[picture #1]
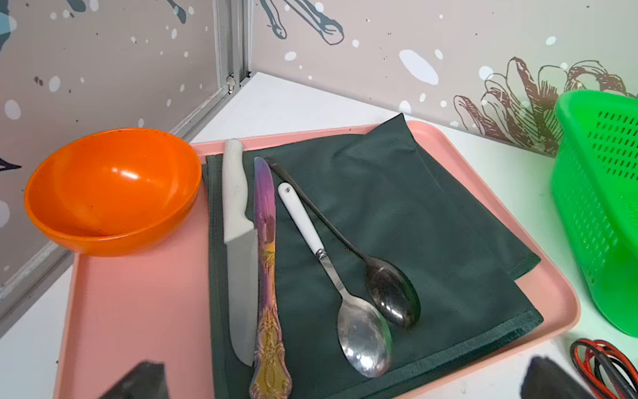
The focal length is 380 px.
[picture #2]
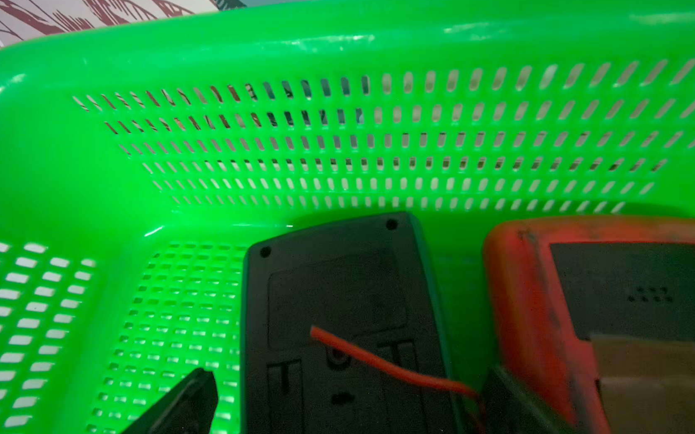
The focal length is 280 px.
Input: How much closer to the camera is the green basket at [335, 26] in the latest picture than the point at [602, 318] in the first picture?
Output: 0.229 metres.
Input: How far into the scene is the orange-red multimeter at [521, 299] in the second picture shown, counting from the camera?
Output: 0.102 metres.
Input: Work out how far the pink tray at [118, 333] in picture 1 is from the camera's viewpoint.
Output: 0.271 metres.
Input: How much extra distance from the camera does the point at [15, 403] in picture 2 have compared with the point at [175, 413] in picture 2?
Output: 0.043 metres.
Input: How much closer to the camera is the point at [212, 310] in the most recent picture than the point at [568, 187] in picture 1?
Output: 0.213 metres.
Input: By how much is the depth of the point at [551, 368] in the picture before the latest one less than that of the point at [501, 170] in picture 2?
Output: 0.029 metres.
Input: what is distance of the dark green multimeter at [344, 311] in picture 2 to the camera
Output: 0.108 metres.
